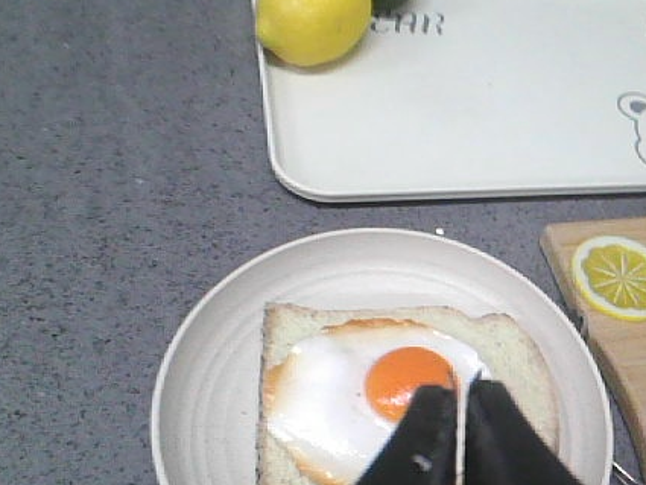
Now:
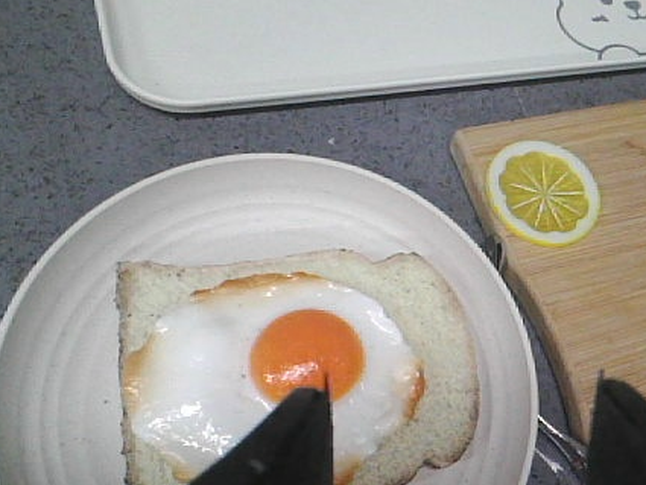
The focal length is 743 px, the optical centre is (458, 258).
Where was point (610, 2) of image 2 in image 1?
out of view
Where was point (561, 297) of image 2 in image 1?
[636, 363]
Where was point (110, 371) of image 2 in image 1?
[249, 389]
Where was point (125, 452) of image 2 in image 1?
[258, 447]
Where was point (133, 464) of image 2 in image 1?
[263, 457]
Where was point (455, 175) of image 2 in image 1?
[543, 264]
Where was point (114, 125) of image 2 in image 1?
[270, 209]
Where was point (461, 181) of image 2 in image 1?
[548, 267]
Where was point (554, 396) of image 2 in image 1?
[629, 452]
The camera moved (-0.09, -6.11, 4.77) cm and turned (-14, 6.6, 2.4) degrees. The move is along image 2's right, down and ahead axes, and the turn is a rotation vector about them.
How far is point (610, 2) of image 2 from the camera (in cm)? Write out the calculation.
Match in image 1: out of view, so can't triangulate
Depth ≈ 46.9 cm
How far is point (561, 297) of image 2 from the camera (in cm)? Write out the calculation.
Match in image 1: (636, 363)
Lens distortion: small
With the camera's turn undone = (636, 363) rotated by (14, -6.6, -2.4) degrees = (547, 174)
Shift in y = 174 - 297 = -123 px
Pixels from centre = 174 - 258 = -84 px
Depth = (focal length · move down - pixels from centre · move ahead) / shift = (743 · (-6.11) - (-84) · 4.77) / (-123) = (-4539.73 - (-400.68)) / (-123) = -4139.05 / (-123) = 33.7 cm
